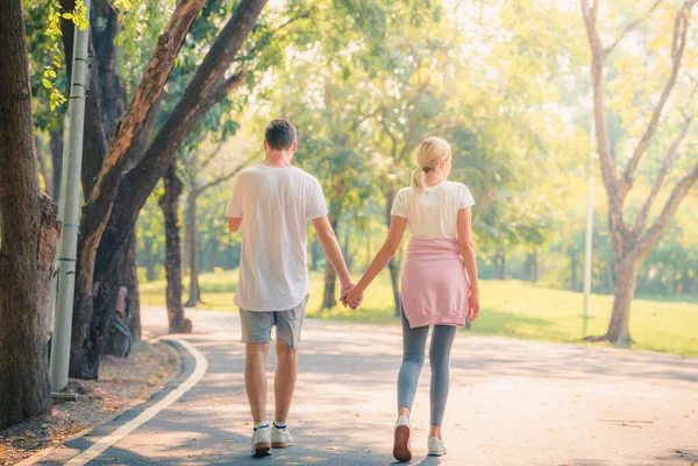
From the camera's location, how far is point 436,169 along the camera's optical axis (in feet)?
22.6

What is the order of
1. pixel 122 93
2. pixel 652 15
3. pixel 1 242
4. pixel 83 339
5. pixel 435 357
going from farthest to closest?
pixel 652 15, pixel 122 93, pixel 83 339, pixel 1 242, pixel 435 357

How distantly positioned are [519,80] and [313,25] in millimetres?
11630

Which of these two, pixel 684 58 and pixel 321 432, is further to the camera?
pixel 684 58

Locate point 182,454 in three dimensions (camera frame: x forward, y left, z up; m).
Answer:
(7.07, 1.07, -1.41)

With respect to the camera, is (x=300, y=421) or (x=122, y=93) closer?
(x=300, y=421)

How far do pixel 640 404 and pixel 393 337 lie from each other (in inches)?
452

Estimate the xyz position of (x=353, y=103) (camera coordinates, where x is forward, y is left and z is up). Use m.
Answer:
(33.31, -0.12, 3.90)

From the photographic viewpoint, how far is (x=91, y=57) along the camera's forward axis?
1155 centimetres

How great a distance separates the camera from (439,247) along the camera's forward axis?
22.4 ft

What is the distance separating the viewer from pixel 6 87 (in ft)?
25.9

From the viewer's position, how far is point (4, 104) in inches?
311

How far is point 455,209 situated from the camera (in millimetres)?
6828

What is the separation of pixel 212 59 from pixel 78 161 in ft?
6.19

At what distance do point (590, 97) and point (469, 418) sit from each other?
225ft

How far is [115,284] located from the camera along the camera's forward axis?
12.1m

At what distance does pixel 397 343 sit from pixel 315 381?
7.30 metres

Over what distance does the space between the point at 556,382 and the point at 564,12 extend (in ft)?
59.2

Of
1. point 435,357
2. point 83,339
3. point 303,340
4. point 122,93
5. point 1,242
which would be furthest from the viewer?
point 303,340

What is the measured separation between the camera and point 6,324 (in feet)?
26.7

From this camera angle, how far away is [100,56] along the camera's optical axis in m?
12.8

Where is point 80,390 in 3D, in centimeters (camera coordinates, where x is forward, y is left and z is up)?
(1039, 251, -148)

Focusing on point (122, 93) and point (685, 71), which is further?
point (685, 71)
